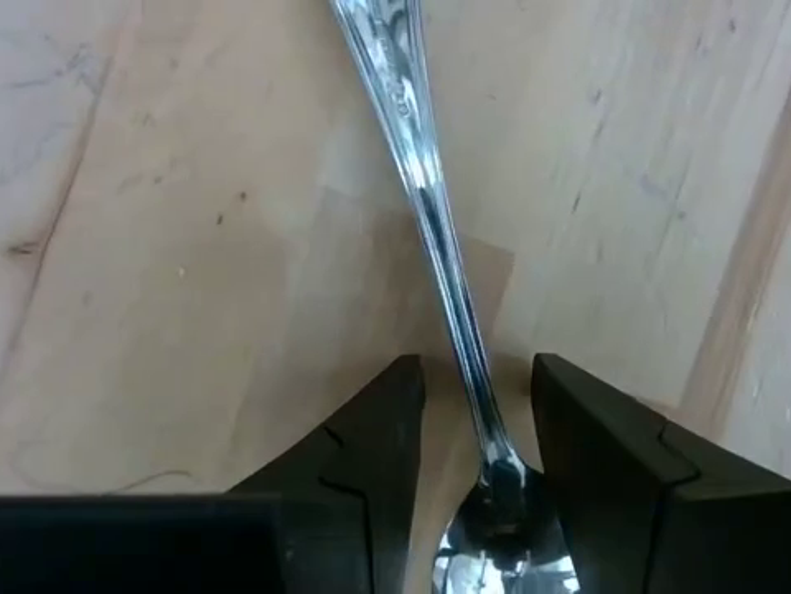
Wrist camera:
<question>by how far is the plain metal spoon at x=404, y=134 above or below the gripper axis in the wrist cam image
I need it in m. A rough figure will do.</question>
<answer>up: 0.05</answer>
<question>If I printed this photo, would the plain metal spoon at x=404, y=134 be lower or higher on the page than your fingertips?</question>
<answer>higher</answer>
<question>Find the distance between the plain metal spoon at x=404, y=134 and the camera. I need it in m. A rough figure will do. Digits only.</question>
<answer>0.10</answer>
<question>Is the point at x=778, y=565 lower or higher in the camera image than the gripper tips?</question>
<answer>lower</answer>
